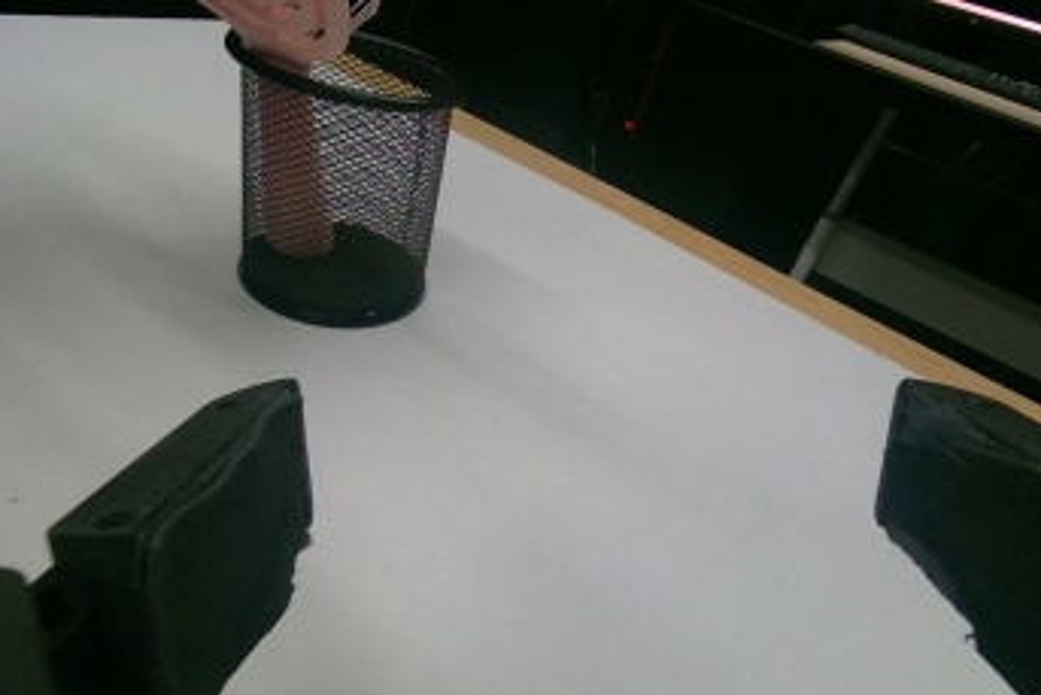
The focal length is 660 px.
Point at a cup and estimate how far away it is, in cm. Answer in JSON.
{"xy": [338, 183], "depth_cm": 24.4}
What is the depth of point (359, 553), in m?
0.196
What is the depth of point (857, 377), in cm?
36.5
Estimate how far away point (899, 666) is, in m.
0.214
